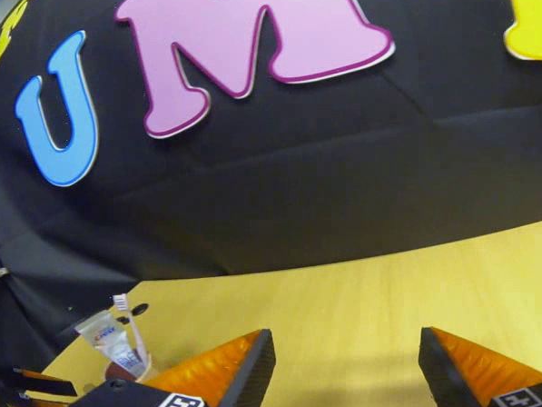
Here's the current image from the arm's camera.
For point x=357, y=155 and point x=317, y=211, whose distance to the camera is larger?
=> point x=317, y=211
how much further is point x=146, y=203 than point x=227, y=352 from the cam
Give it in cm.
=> 36.6
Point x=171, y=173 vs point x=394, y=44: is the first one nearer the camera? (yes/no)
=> no
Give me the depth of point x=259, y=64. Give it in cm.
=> 32.6
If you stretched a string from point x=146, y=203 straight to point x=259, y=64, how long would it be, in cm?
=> 32.5
